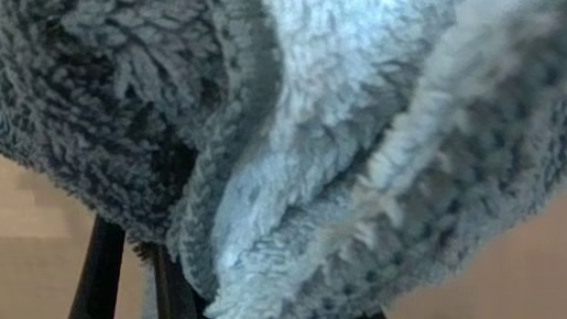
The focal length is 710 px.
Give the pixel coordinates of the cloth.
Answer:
(274,7)

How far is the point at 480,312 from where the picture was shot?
8.38 inches

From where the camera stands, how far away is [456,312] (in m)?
0.212

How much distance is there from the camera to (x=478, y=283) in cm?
21.0

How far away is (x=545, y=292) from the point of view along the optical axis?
21.2cm
